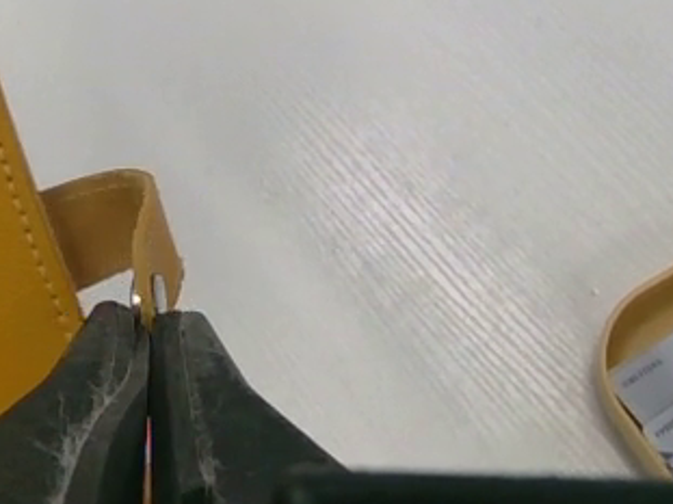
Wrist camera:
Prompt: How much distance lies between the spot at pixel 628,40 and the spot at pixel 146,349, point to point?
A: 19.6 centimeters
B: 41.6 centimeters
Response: B

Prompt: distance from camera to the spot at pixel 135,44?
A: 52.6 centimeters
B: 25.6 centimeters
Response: A

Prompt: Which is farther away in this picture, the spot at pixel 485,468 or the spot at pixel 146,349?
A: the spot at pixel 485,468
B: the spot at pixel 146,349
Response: A

